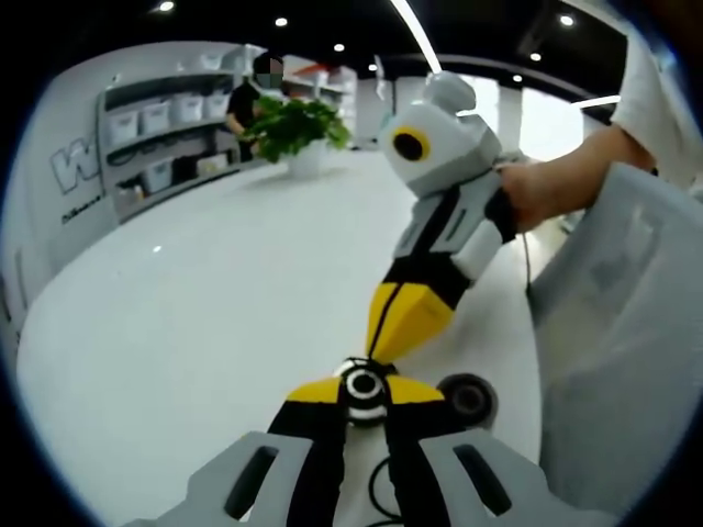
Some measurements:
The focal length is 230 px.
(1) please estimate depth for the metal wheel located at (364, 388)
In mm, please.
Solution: Roughly 118 mm from the viewpoint.
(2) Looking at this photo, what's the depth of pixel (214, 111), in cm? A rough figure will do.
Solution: It's about 150 cm away.
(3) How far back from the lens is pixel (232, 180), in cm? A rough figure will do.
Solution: 88 cm, roughly.
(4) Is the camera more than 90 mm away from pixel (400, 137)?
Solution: yes
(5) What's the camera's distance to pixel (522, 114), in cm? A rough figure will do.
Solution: I'd estimate 316 cm.
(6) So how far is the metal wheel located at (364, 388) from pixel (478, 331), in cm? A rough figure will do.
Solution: Estimated: 11 cm.
